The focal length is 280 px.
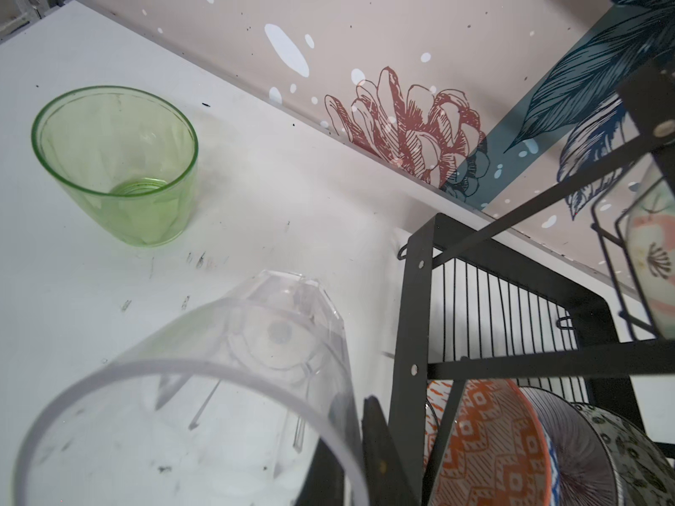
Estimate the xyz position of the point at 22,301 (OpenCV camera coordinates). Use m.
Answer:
(-0.218, 0.031, 0.211)

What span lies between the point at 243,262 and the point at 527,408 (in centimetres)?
25.2

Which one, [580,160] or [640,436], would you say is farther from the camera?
[580,160]

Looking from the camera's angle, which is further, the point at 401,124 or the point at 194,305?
the point at 401,124

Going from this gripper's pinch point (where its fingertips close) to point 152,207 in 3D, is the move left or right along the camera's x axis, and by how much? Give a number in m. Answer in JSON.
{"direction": "left", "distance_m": 0.124}

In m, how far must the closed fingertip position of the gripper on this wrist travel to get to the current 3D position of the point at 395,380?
0.175

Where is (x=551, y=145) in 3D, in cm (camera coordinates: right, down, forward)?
(29.4, -13.8, 37.1)

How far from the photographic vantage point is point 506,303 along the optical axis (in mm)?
367

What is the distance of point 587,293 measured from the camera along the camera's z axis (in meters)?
0.356

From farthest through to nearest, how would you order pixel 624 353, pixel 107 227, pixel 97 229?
1. pixel 97 229
2. pixel 107 227
3. pixel 624 353

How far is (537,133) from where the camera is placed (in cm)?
36.3

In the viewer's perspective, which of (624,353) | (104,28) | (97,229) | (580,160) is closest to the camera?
(624,353)

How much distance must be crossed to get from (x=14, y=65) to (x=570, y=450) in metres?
0.591

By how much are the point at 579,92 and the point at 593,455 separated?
1.147 feet

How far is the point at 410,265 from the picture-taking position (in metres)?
0.305

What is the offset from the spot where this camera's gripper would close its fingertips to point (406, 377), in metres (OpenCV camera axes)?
(0.054, 0.049, 0.144)

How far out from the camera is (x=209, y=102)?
0.334 m

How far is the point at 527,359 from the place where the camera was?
148 millimetres

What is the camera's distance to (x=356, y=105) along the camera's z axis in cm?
38.5

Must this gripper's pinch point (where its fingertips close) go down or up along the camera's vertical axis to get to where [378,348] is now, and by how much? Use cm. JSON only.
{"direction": "down", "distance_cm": 4.2}

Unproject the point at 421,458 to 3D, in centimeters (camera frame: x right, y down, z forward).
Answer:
(5.7, 12.9, 19.1)

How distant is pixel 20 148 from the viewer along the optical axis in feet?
0.812

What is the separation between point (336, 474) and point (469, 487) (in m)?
0.242

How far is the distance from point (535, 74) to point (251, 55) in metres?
0.342

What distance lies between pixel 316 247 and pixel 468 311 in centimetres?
19.4

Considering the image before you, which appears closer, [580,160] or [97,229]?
[97,229]

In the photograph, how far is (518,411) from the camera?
21.9cm
